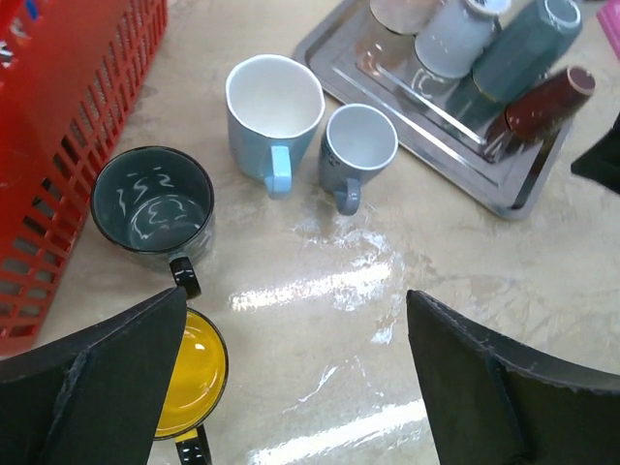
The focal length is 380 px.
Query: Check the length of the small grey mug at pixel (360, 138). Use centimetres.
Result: roughly 9.8 cm
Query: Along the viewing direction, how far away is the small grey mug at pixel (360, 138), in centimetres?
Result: roughly 38.3 cm
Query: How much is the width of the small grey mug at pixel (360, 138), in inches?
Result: roughly 2.4 in
